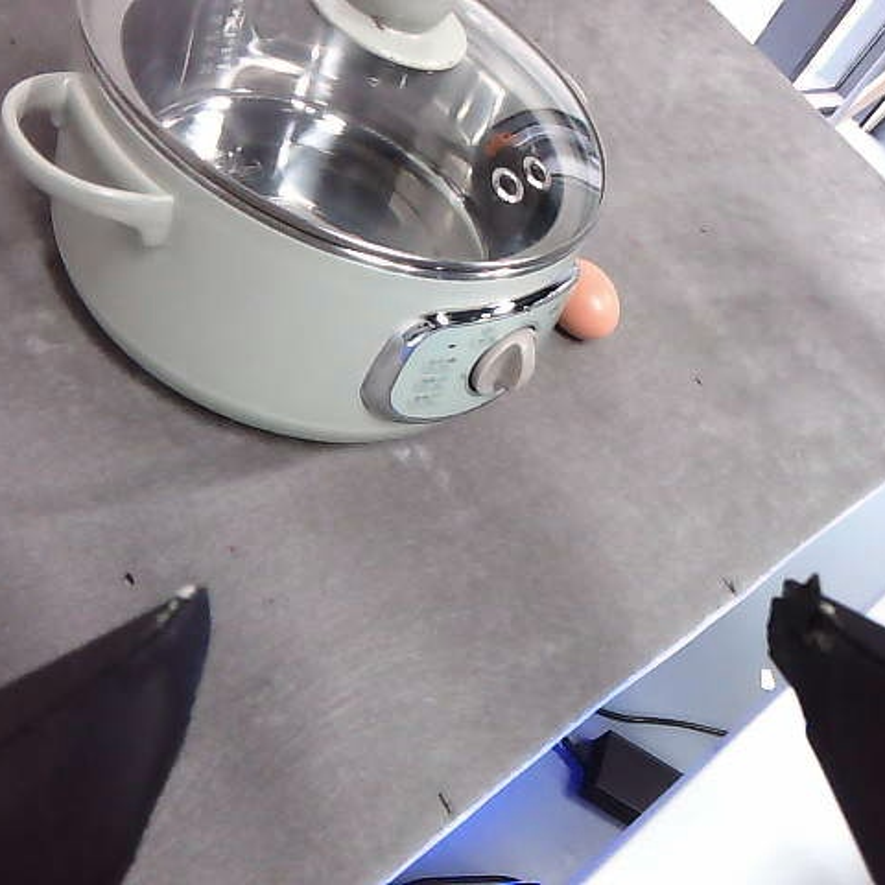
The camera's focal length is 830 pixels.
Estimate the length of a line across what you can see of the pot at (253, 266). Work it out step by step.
True span ≈ 24.9 cm
Edge pixels: (52, 220), (594, 220)
Span in the image = 594 − 52 = 542 px
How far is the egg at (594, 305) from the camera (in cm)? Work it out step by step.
True span ≈ 4.7 cm
Edge pixels: (583, 338), (605, 273)
Span in the image = √((605 − 583)² + (338 − 273)²) = 69 px
Distance = focal length × true span / span in the image = 830 × 4.7 / 69 = 56.5 cm
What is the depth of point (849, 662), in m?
0.109
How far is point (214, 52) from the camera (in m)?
0.407
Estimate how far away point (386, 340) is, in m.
0.345
